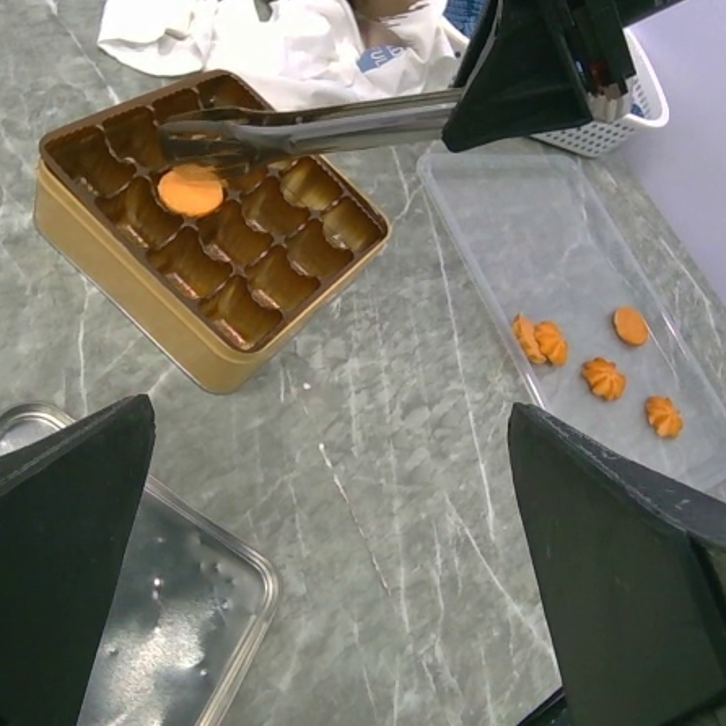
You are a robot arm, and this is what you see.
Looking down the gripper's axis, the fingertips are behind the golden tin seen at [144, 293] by 18 cm.
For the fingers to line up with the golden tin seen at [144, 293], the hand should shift 12 cm to the left.
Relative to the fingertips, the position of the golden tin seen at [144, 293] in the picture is higher.
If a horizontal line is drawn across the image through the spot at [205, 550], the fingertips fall above it.
